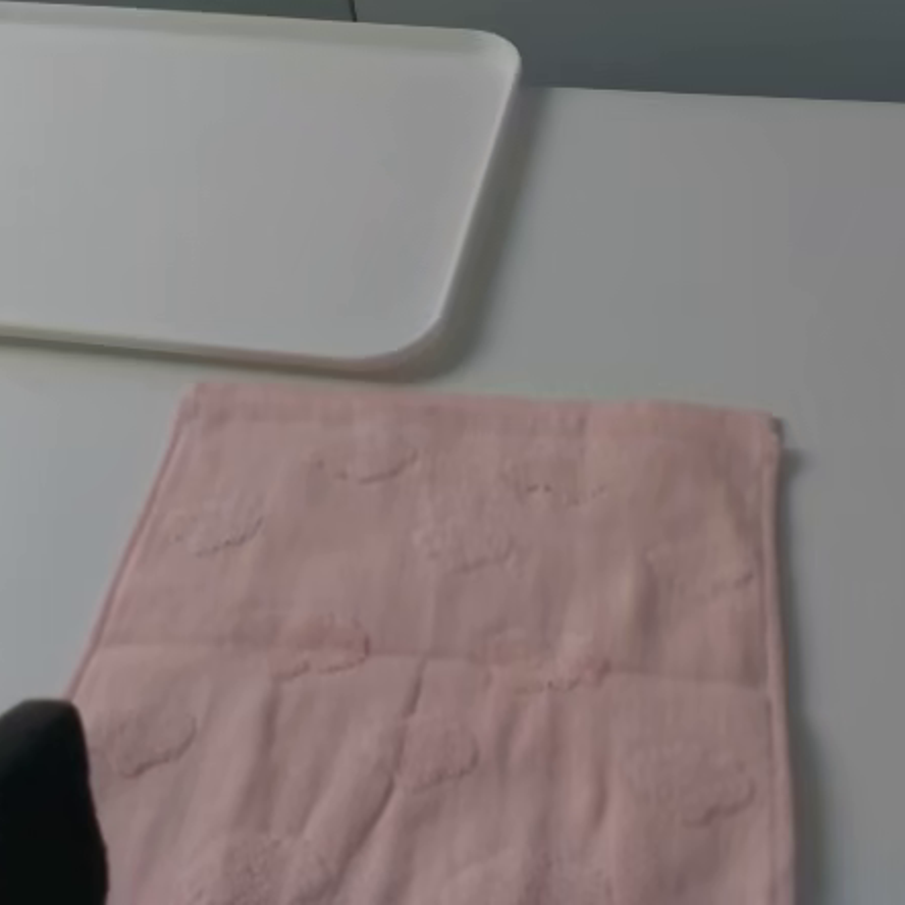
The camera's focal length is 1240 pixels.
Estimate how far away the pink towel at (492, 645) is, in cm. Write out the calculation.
True size ≈ 23.8 cm
Edge pixels: (90, 645), (779, 645)
Size in pixels = 779 − 90 = 689 px
Depth = focal length × true size / size in pixels = 1240 × 23.8 / 689 = 42.8 cm
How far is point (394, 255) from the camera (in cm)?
58.1
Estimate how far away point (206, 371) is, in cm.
52.6
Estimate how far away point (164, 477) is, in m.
0.484
